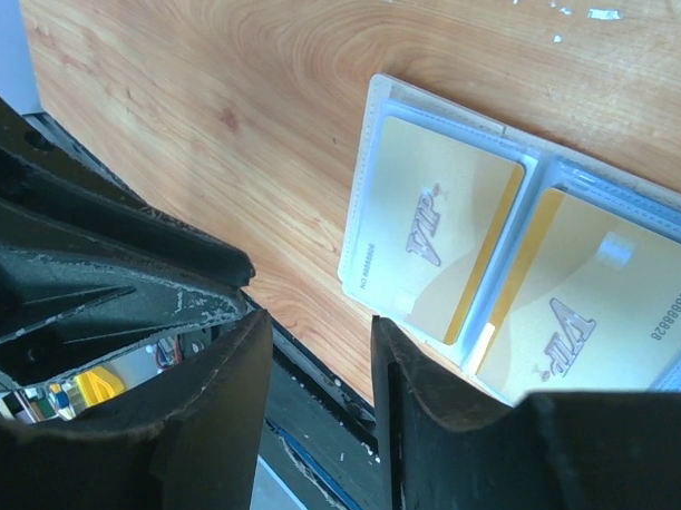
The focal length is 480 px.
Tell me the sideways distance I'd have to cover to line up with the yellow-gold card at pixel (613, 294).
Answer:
Right 9.0 centimeters.
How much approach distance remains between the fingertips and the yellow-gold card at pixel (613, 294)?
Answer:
Approx. 0.5 centimeters.
